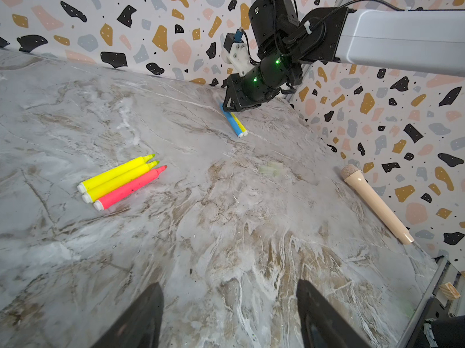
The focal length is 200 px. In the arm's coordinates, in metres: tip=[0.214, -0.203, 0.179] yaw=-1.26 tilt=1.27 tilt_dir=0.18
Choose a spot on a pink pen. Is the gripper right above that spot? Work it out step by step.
Pink pen: pixel (130, 188)
Spot straight below the gripper: below the picture
Error right in the picture ≈ -0.090 m
Error up in the picture ≈ 0.168 m
Picture right, in the arm's axes = (cos(yaw), sin(yaw)) = (cos(-1.26), sin(-1.26)) = (0.306, -0.952)
Picture up, in the arm's axes = (-sin(yaw), cos(yaw)) = (0.952, 0.306)
Move = error right · picture right + error up · picture up = -0.090 · (0.306, -0.952) + 0.168 · (0.952, 0.306) = (0.132, 0.137) m
Goal = tip + move = (0.214, -0.203) + (0.132, 0.137) = (0.346, -0.066) m
Distance to move = √(0.132² + 0.137²) = 0.190 m
Lined up (within 0.02 m)? 0.190 ≥ 0.02, so no
